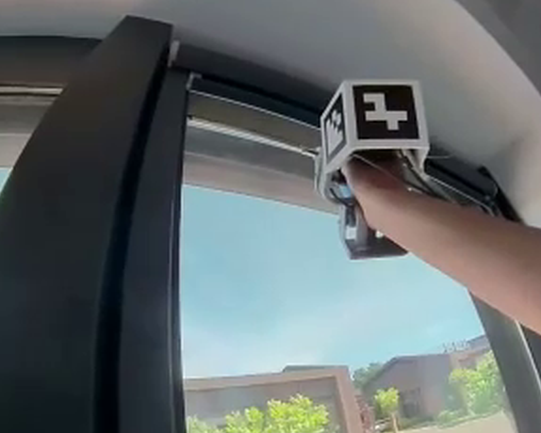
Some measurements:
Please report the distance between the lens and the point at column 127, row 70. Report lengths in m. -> 0.299 m
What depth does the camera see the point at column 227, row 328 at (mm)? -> 387 mm
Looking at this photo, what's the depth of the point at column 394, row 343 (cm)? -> 48.5 cm
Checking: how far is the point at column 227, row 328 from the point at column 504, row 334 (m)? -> 0.684 m
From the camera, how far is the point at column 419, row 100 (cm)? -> 22.6 cm
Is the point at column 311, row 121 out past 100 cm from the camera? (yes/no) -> no
